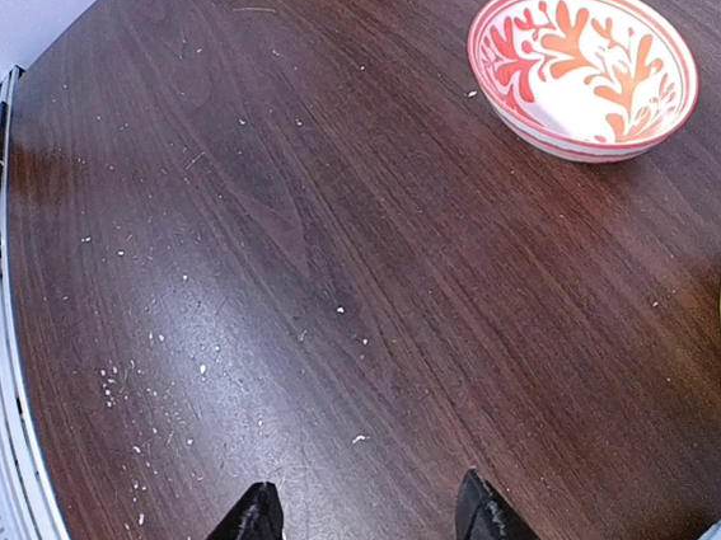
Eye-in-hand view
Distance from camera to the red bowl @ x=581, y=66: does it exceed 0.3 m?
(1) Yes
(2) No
(2)
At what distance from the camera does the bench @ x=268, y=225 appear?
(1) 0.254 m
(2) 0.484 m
(1)
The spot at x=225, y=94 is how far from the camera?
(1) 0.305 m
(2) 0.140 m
(1)
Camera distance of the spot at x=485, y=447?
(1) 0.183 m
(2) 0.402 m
(1)
